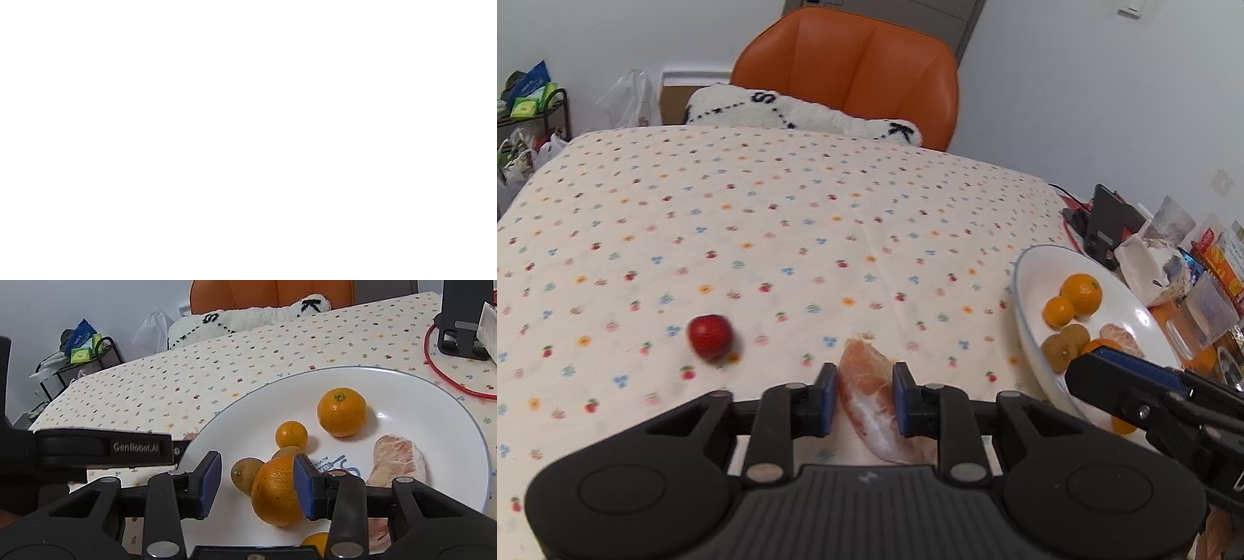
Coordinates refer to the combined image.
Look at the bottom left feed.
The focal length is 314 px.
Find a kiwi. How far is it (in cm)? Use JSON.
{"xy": [247, 475], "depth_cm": 20.4}
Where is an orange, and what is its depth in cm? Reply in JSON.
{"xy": [274, 496], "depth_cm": 17.3}
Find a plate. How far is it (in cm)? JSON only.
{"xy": [457, 409], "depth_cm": 17.9}
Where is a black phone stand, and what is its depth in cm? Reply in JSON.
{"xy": [465, 308], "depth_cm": 29.3}
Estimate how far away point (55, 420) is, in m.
0.443
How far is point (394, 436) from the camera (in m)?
0.203
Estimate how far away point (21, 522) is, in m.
0.053
